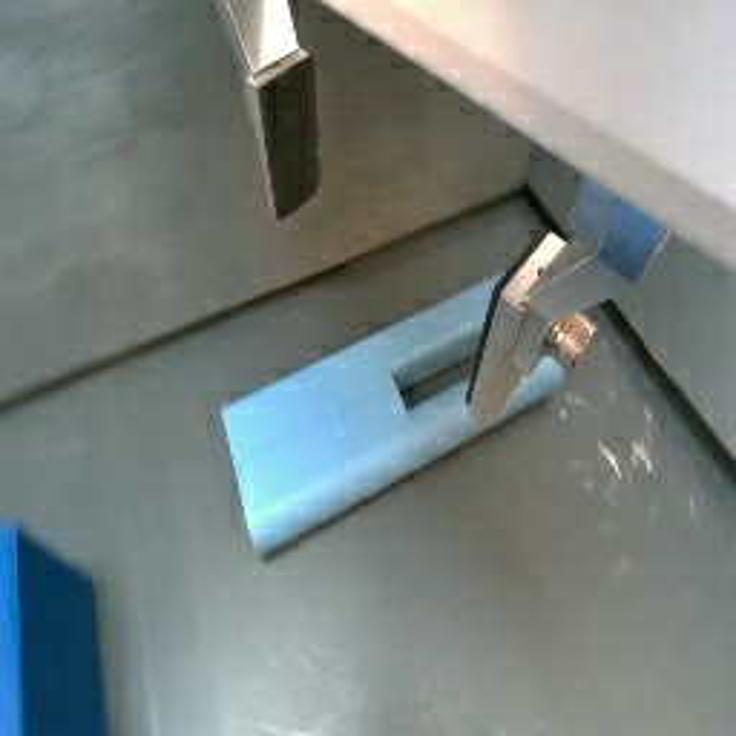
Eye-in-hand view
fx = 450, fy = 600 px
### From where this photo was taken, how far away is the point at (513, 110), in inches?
2.7

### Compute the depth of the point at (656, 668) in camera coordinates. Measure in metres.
0.169

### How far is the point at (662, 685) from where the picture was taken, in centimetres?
16.6

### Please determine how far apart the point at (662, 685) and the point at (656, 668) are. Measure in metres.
0.004

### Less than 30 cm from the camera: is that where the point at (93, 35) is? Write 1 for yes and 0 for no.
1

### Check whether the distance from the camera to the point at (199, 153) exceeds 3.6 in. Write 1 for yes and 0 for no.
1

